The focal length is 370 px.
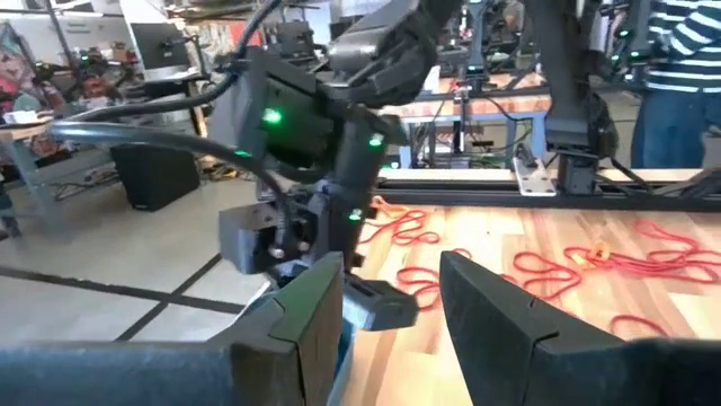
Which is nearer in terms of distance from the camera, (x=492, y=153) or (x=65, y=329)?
(x=65, y=329)

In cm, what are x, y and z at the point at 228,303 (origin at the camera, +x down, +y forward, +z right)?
(49.2, 183.5, -68.0)

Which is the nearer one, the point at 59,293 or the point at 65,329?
the point at 65,329

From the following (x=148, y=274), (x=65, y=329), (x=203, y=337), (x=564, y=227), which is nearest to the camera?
(x=564, y=227)

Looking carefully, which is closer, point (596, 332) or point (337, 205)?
point (596, 332)

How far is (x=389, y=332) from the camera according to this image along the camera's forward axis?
1.210ft

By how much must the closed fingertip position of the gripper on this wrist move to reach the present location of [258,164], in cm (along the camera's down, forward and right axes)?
(-4.4, 10.3, -7.1)

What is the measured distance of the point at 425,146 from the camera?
264.7cm

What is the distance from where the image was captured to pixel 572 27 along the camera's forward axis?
0.412m

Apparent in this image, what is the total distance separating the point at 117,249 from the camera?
250.1 cm

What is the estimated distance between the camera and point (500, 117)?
1.506 meters

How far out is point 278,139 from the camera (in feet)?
0.778

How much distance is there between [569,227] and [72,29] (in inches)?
203.10

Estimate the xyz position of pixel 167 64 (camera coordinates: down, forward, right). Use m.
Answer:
(-1.563, 4.007, -2.165)

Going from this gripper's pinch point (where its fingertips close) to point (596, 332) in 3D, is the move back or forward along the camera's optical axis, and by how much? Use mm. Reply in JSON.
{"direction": "back", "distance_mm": 48}

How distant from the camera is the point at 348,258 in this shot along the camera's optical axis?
280 mm

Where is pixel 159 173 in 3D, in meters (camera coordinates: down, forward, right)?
(-0.279, 3.064, -1.718)

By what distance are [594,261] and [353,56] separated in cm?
37.5

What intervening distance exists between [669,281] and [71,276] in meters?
2.837

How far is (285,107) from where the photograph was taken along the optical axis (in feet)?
0.771

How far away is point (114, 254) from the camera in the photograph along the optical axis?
95.94 inches

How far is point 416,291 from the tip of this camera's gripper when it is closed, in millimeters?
325

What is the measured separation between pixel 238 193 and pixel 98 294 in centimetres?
142.8

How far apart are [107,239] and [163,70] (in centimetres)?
221.2

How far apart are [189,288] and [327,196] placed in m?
2.018

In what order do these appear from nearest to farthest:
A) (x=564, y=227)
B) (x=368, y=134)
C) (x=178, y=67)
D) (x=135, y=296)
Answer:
1. (x=368, y=134)
2. (x=564, y=227)
3. (x=135, y=296)
4. (x=178, y=67)

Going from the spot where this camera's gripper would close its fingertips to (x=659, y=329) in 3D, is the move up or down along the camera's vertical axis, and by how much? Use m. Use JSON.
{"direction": "down", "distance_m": 0.095}
